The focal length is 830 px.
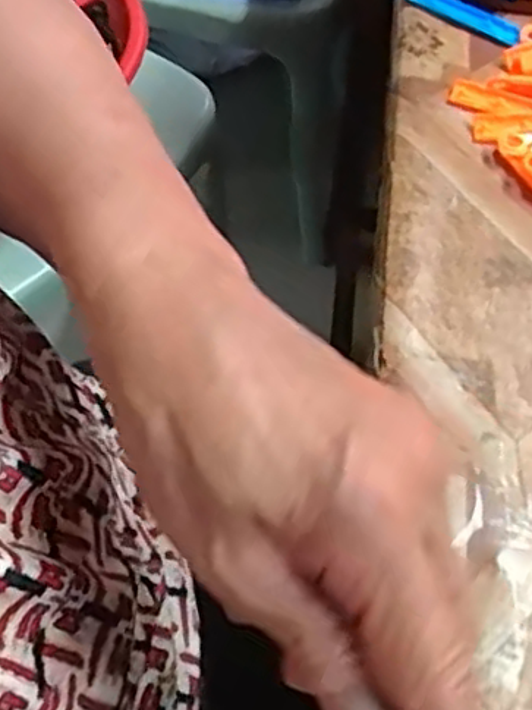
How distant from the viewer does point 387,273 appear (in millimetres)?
362

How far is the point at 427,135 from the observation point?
40.7cm

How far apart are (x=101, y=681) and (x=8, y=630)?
46 millimetres

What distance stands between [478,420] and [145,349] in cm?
15.6

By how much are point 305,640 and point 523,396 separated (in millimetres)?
158

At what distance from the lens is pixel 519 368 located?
1.105ft

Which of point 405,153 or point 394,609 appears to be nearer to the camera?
point 394,609

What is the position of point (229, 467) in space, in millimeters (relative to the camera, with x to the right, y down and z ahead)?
(-9, 26, 205)

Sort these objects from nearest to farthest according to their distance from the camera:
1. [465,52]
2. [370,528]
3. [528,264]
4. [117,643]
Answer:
[370,528]
[117,643]
[528,264]
[465,52]

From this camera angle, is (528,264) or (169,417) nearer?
(169,417)

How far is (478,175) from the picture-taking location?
392 millimetres

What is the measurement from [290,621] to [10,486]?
0.315 feet

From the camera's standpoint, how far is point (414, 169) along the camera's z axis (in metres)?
0.386

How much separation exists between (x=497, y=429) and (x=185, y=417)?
15.6cm

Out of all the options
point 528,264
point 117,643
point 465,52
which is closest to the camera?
point 117,643

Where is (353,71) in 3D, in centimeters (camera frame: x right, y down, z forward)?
(11.1, -35.5, 100.6)

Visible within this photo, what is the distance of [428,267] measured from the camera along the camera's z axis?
0.360 meters

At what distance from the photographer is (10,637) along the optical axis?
0.253 m

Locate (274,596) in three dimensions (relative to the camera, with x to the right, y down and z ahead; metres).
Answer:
(0.002, 0.056, 0.210)

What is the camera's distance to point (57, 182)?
0.260m

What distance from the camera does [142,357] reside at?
219mm

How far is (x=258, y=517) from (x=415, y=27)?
1.112ft
